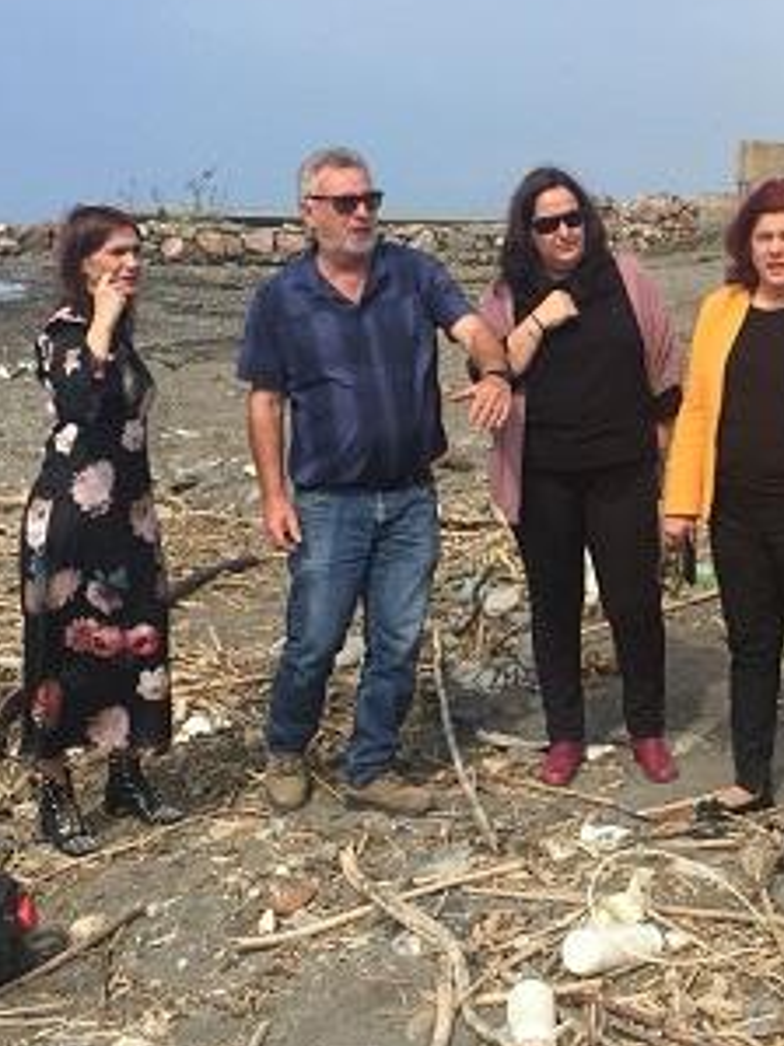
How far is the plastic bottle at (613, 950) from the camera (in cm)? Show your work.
Edge pixels: (558, 951), (668, 947)
Actual size ~ 28.5 cm
Apparent size = sqrt((668 - 558)**2 + (951 - 947)**2) = 110 px
Focal length ~ 1540 px
Distance = focal length * actual size / apparent size = 1540 * 28.5 / 110 = 399.0 cm
